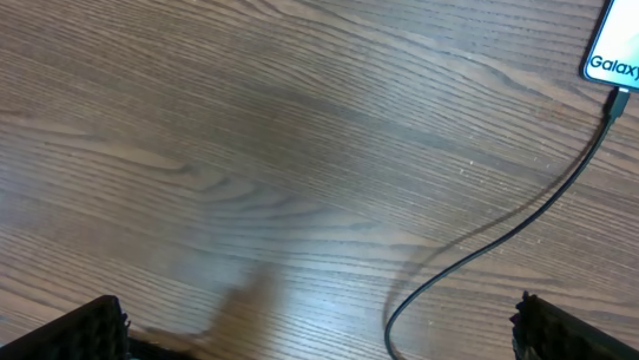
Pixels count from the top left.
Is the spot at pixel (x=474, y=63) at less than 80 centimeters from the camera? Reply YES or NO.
YES

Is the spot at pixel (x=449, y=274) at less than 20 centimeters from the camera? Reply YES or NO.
NO

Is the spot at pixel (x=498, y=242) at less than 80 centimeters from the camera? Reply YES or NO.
YES

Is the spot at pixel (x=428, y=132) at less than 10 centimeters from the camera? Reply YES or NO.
NO

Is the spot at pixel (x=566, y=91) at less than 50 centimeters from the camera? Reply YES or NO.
YES

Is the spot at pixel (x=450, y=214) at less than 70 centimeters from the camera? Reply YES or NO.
YES

